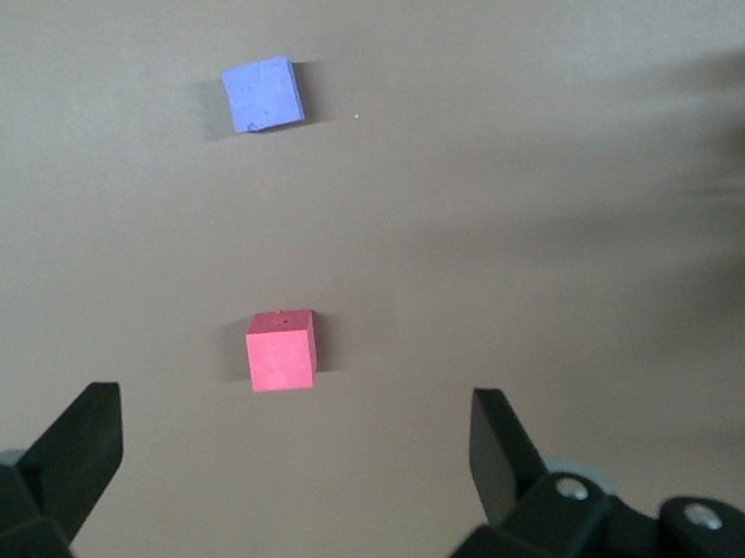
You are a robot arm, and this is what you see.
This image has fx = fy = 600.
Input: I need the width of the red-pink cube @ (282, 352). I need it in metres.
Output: 0.069 m
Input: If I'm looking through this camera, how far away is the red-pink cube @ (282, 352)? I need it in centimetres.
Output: 57.5 cm
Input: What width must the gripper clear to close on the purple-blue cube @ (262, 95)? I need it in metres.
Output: 0.067 m
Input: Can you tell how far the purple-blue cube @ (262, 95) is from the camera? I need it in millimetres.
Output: 544 mm
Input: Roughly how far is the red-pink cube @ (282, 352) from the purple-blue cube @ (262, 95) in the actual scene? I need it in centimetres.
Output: 24.6 cm
